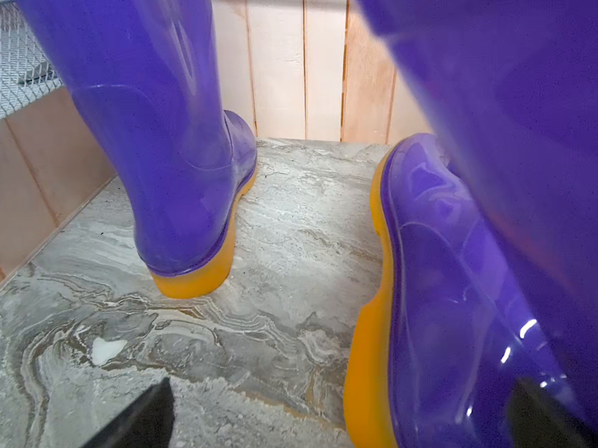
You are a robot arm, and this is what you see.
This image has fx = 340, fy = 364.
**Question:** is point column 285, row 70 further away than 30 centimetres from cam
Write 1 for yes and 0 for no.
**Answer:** 1

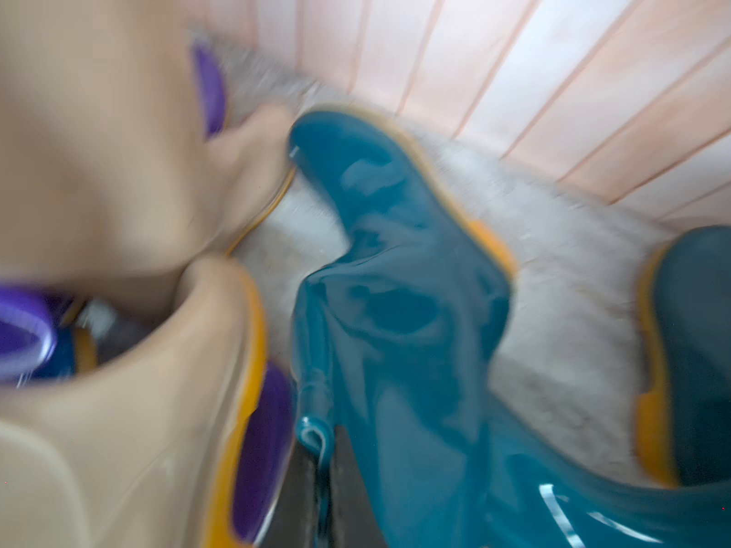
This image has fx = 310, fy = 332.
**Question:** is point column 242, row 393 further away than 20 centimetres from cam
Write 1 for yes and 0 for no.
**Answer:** 0

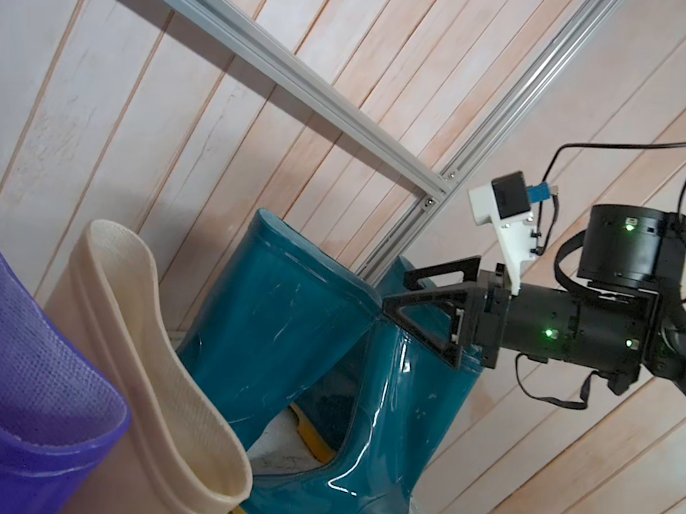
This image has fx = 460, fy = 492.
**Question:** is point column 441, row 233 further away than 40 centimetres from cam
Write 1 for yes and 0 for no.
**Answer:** 1

